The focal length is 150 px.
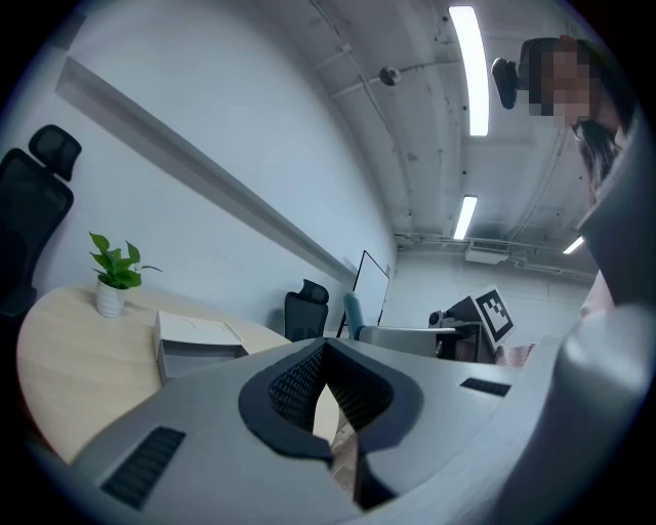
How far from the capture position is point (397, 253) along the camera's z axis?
13.929ft

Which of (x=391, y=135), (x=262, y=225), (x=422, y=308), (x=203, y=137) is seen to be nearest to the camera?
(x=203, y=137)

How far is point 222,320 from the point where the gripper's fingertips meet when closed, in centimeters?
82.9

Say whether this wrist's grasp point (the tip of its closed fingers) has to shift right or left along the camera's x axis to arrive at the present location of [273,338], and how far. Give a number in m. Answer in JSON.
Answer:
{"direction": "left", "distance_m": 0.285}

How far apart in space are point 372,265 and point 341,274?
0.43m

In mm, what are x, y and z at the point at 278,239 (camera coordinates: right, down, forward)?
(-398, -161, 1244)

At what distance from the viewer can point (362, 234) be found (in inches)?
86.30

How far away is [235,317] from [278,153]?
113.7 centimetres

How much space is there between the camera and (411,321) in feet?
11.41

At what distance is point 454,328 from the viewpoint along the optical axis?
0.399 ft

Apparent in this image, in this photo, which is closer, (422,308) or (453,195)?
(453,195)

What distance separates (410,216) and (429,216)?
74.2 cm

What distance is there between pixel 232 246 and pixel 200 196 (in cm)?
37.5

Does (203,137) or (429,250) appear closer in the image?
(203,137)

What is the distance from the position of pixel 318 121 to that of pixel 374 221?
1766 millimetres

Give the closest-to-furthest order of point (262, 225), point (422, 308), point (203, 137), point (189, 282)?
point (203, 137) < point (189, 282) < point (262, 225) < point (422, 308)

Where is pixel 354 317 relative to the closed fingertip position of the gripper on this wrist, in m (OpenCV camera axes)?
(0.021, 0.007, 0.043)

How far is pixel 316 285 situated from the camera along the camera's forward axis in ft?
4.65

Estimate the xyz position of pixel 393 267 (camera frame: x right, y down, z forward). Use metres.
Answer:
(1.763, 0.218, 3.913)

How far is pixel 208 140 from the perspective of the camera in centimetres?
59.1

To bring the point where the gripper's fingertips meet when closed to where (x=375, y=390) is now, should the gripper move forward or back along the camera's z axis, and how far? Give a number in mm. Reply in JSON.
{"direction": "back", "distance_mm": 51}

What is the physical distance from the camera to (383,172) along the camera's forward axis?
2.32 metres

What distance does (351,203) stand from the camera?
1.86 metres

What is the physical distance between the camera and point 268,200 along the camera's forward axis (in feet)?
3.16

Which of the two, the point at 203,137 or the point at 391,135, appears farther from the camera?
the point at 391,135

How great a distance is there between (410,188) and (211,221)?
3.12 meters

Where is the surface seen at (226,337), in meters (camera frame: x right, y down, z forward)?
(-0.307, 0.242, 0.396)
